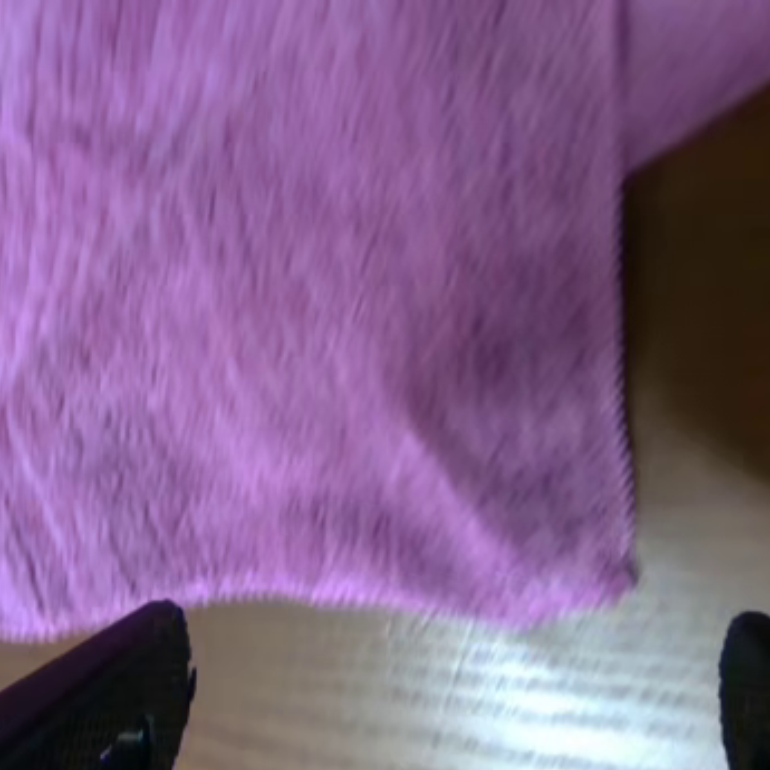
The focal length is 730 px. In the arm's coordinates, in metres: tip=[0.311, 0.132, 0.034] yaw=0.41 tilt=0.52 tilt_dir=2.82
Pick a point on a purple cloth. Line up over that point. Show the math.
Purple cloth: pixel (181, 302)
Where the gripper would land: (545, 566)
Gap right in the picture ≈ -0.084 m
Gap up in the picture ≈ 0.050 m
Picture right, in the arm's axes = (cos(yaw), sin(yaw)) = (cos(0.41), sin(0.41)) = (0.917, 0.399)
Picture up, in the arm's axes = (-sin(yaw), cos(yaw)) = (-0.399, 0.917)
Move = gap right * picture right + gap up * picture up = -0.084 * (0.917, 0.399) + 0.050 * (-0.399, 0.917) = (-0.097, 0.012) m
Goal = tip + move = (0.311, 0.132) + (-0.097, 0.012) = (0.214, 0.144) m
Length of the move = sqrt((-0.097)^2 + 0.012^2) = 0.098 m
Lined up before moving (within 0.02 m)? 0.098 >= 0.02, so no
